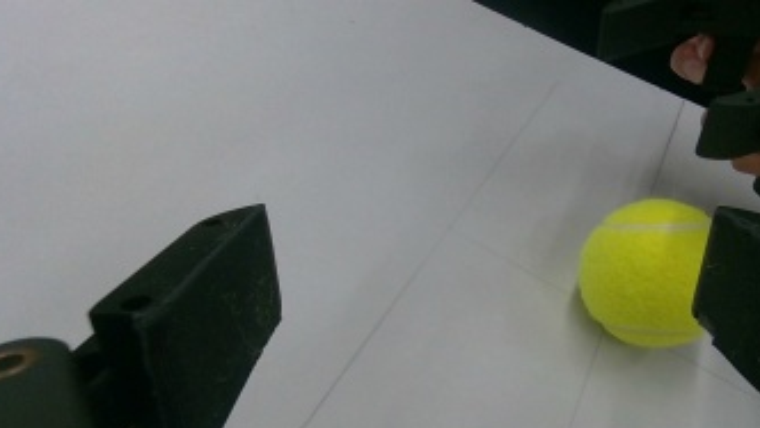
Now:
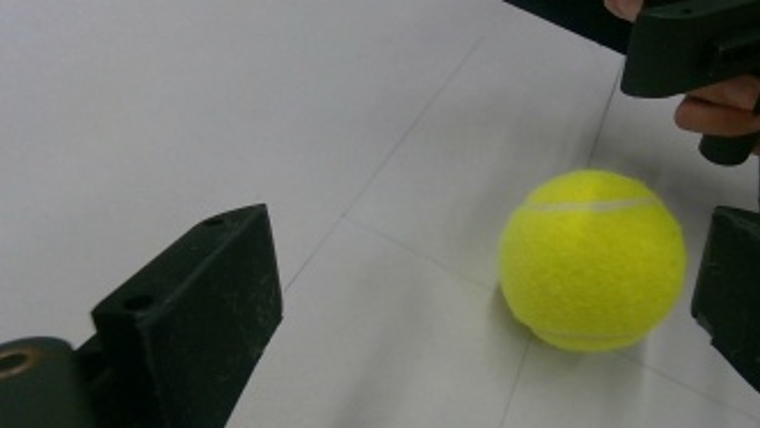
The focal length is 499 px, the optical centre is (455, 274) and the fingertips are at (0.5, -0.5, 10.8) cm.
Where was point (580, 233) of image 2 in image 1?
[652, 248]
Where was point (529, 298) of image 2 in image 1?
[607, 298]
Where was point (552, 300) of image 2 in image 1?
[626, 301]
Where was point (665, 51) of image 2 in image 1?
[732, 128]
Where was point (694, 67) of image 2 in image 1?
[755, 139]
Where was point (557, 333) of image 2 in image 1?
[627, 328]
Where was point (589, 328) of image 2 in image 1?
[656, 324]
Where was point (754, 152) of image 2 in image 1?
out of view
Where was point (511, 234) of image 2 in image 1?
[592, 247]
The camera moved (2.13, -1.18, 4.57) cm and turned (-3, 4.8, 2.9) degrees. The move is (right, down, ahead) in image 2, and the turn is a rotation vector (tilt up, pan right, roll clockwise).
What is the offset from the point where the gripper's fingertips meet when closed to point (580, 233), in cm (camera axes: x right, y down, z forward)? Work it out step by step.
In image 1: (652, 248)
Lens distortion: small
Without the rotation = (652, 248) rotated by (3, -4.8, -2.9) degrees = (604, 214)
Disparity in x = 604 - 580 = 24 px
Pixels from centre = 604 - 455 = 149 px
Depth = (focal length * move right - pixels from centre * move ahead) / disparity = (499 * 2.13 - 149 * 4.57) / 24 = (1062.87 - 680.93) / 24 = 381.94 / 24 = 15.9 cm
Right of the camera = (x - centre x) * depth / focal length = (580 - 455) * 15.9 / 499 = 4.0 cm
Down from the camera = (y - centre y) * depth / focal length = (233 - 274) * 15.9 / 499 = -1.3 cm
From the fingertips = (right, down, depth) - fingertips = (4.0, -1.3, 15.9) - (0.5, -0.5, 10.8) = (3.5, -0.8, 5.1) cm
Between the fingers? no
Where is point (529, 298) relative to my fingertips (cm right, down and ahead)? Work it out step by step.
In image 1: (607, 298)
Lens distortion: small
Without the rotation = (607, 298) rotated by (3, -4.8, -2.9) degrees = (563, 265)
Disparity in x = 563 - 529 = 34 px
Pixels from centre = 563 - 455 = 108 px
Depth = (focal length * move right - pixels from centre * move ahead) / disparity = (499 * 2.13 - 108 * 4.57) / 34 = (1062.87 - 493.56) / 34 = 569.31 / 34 = 16.7 cm
Right of the camera = (x - centre x) * depth / focal length = (529 - 455) * 16.7 / 499 = 2.5 cm
Down from the camera = (y - centre y) * depth / focal length = (298 - 274) * 16.7 / 499 = 0.8 cm
From the fingertips = (right, down, depth) - fingertips = (2.5, 0.8, 16.7) - (0.5, -0.5, 10.8) = (2.0, 1.3, 5.9) cm
Between the fingers? no
